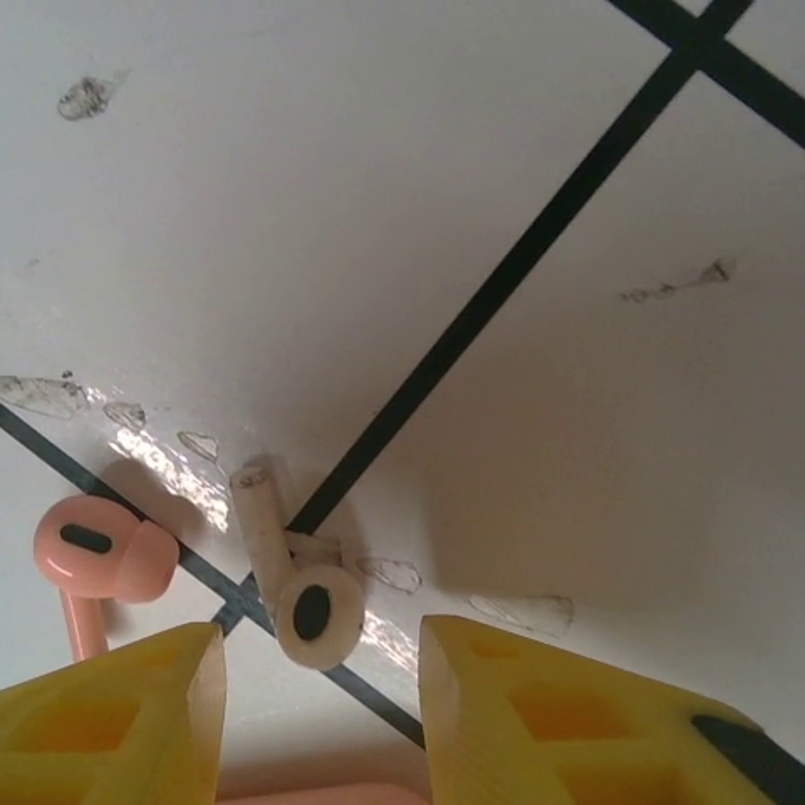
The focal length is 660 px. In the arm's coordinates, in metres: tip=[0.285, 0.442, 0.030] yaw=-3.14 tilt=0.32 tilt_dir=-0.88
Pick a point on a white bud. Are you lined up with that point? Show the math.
White bud: at (302, 597)
Spot straight below the gripper: (321, 649)
Gap right in the image ≈ -0.003 m
Gap up in the image ≈ 0.007 m
Image right, in the arm's axes = (cos(yaw), sin(yaw)) = (cos(-3.14), sin(-3.14)) = (-1.000, -0.002)
Image up, in the arm's axes = (-sin(yaw), cos(yaw)) = (0.002, -1.000)
Move = gap right × image right + gap up × image up = -0.003 × (-1.000, -0.002) + 0.007 × (0.002, -1.000) = (0.003, -0.007) m
Goal = tip + move = (0.285, 0.442) + (0.003, -0.007) = (0.288, 0.435) m
Distance to move = √(0.003² + (-0.007)²) = 0.008 m
Lined up (within 0.02 m)? 0.008 < 0.02, so yes
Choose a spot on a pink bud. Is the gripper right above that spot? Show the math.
Pink bud: at (104, 557)
Spot straight below the gripper: (321, 649)
Gap right in the image ≈ -0.033 m
Gap up in the image ≈ 0.010 m
Image right, in the arm's axes = (cos(yaw), sin(yaw)) = (cos(-3.14), sin(-3.14)) = (-1.000, -0.002)
Image up, in the arm's axes = (-sin(yaw), cos(yaw)) = (0.002, -1.000)
Move = gap right × image right + gap up × image up = -0.033 × (-1.000, -0.002) + 0.010 × (0.002, -1.000) = (0.033, -0.010) m
Goal = tip + move = (0.285, 0.442) + (0.033, -0.010) = (0.318, 0.432) m
Distance to move = √(0.033² + (-0.010)²) = 0.034 m
Lined up (within 0.02 m)? 0.034 ≥ 0.02, so no
